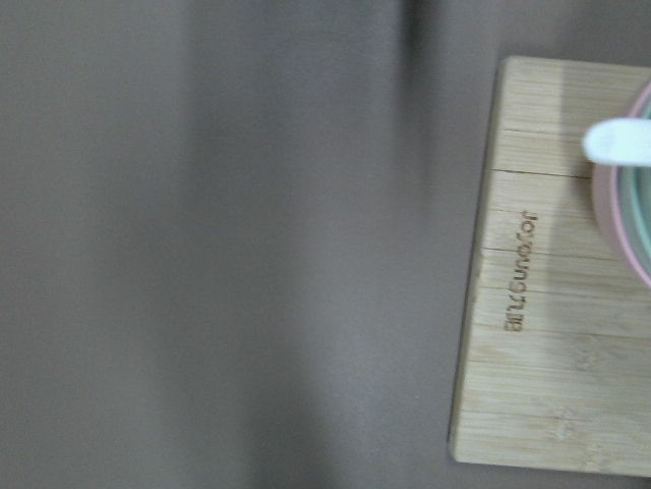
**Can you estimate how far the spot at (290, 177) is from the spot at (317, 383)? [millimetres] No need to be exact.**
Just about 131 millimeters.

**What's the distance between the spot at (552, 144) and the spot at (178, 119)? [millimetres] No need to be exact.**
Close to 218 millimeters.

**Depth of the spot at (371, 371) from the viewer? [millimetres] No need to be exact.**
The spot at (371, 371) sits about 297 millimeters away.

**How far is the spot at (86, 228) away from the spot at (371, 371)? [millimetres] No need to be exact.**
approx 198 millimeters

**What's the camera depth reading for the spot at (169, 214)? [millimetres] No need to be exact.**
Depth: 289 millimeters.

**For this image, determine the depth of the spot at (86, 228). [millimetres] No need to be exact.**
Approximately 290 millimeters.

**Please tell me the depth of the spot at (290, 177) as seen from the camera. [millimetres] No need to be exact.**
Its depth is about 286 millimeters.

